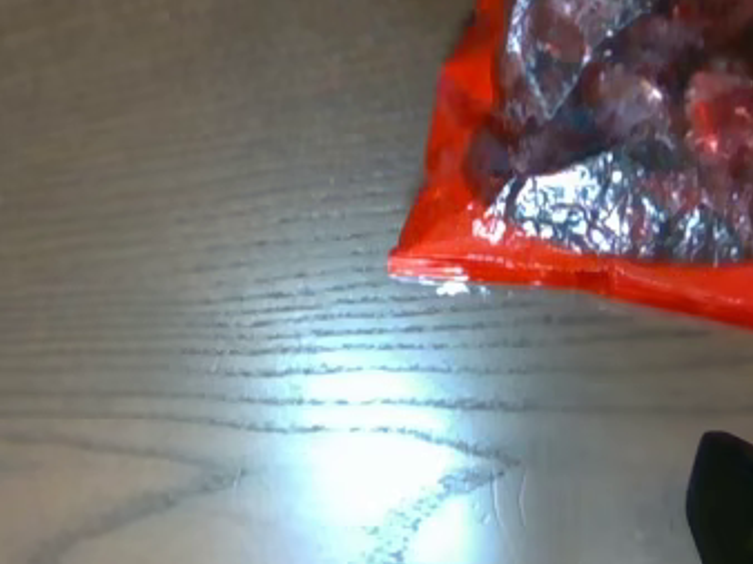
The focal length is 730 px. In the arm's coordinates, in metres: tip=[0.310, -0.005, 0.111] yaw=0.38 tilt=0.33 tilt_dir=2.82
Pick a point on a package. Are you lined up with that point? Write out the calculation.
Package: pixel (691, 74)
Going straight down, the gripper lands at: (415, 278)
Gap right in the image: about 0.060 m
Gap up in the image: about 0.058 m
Image right, in the arm's axes = (cos(yaw), sin(yaw)) = (cos(0.38), sin(0.38)) = (0.929, 0.371)
Image up, in the arm's axes = (-sin(yaw), cos(yaw)) = (-0.371, 0.929)
Move = gap right * image right + gap up * image up = 0.060 * (0.929, 0.371) + 0.058 * (-0.371, 0.929) = (0.034, 0.076) m
New position = tip + move = (0.310, -0.005) + (0.034, 0.076) = (0.344, 0.071) m
Length of the move = sqrt(0.034^2 + 0.076^2) = 0.083 m
Lined up (within 0.02 m)? 0.083 >= 0.02, so no
